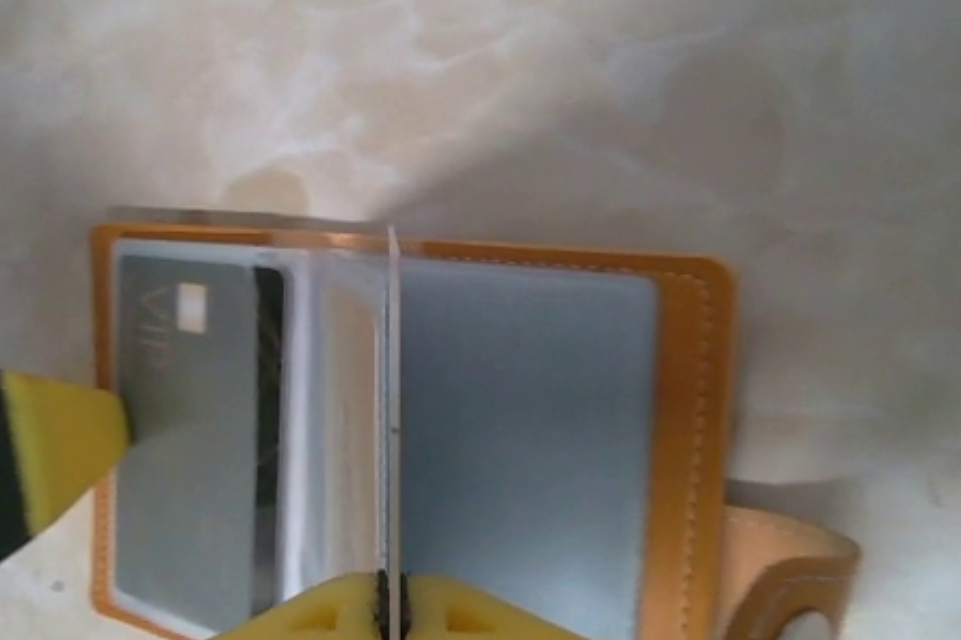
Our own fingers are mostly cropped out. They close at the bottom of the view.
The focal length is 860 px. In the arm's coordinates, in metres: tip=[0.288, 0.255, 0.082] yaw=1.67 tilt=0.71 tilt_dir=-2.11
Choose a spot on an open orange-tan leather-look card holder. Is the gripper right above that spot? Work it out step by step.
Open orange-tan leather-look card holder: at (685, 422)
Where the gripper would land: (605, 492)
Error right in the image ≈ 0.011 m
Error up in the image ≈ 0.013 m
Image right, in the arm's axes = (cos(yaw), sin(yaw)) = (cos(1.67), sin(1.67)) = (-0.099, 0.995)
Image up, in the arm's axes = (-sin(yaw), cos(yaw)) = (-0.995, -0.099)
Move = error right × image right + error up × image up = 0.011 × (-0.099, 0.995) + 0.013 × (-0.995, -0.099) = (-0.014, 0.010) m
New position = tip + move = (0.288, 0.255) + (-0.014, 0.010) = (0.274, 0.265) m
Distance to move = √((-0.014)² + 0.010²) = 0.017 m
Lined up (within 0.02 m)? 0.017 < 0.02, so yes
